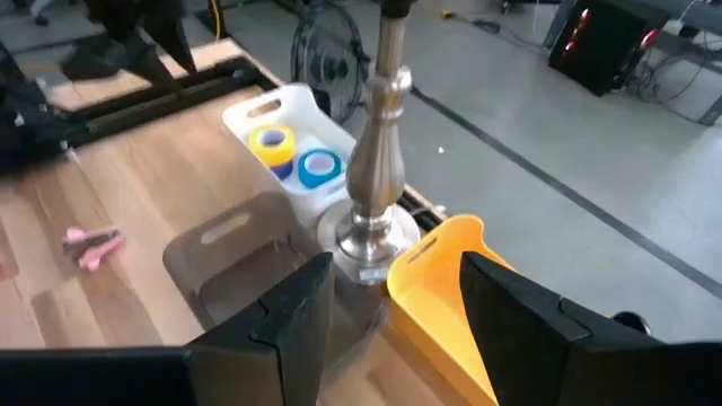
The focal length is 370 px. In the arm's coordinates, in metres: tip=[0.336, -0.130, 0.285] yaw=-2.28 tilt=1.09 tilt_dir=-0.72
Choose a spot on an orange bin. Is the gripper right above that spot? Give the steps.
Orange bin: pixel (445, 294)
Spot straight below the gripper: below the picture
Gap right in the picture: about 0.087 m
Gap up in the picture: about 0.147 m
Picture right, in the arm's axes = (cos(yaw), sin(yaw)) = (cos(-2.28), sin(-2.28)) = (-0.651, -0.759)
Picture up, in the arm's axes = (-sin(yaw), cos(yaw)) = (0.759, -0.651)
Move = gap right * picture right + gap up * picture up = 0.087 * (-0.651, -0.759) + 0.147 * (0.759, -0.651) = (0.055, -0.162) m
New position = tip + move = (0.336, -0.130) + (0.055, -0.162) = (0.391, -0.292) m
Length of the move = sqrt(0.055^2 + (-0.162)^2) = 0.171 m
Lined up (within 0.02 m)? 0.171 >= 0.02, so no
